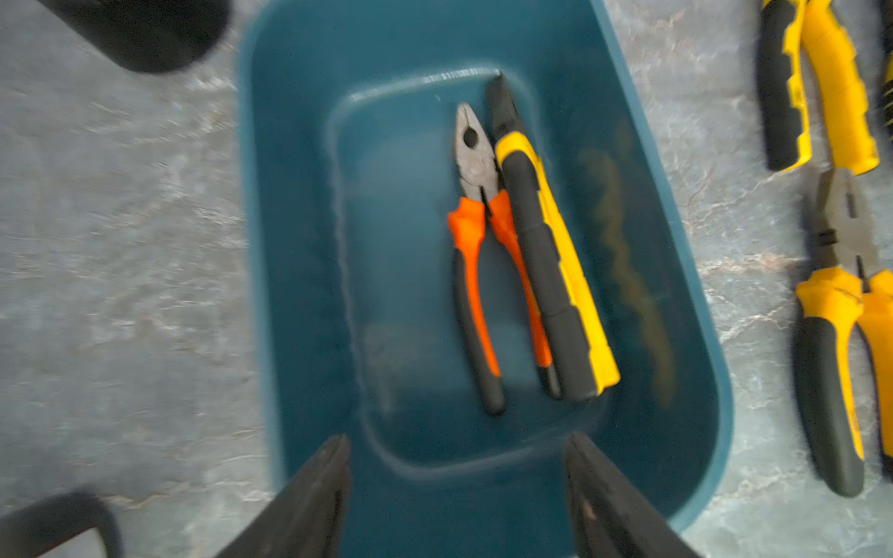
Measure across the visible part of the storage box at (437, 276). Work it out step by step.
Real size ≈ 16.6 cm
Edge pixels: (256, 293), (691, 254)
Apparent size = √((691 - 256)² + (293 - 254)²) = 437 px
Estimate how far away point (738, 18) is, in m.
0.216
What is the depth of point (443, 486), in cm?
15.9
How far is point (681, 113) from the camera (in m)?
0.204
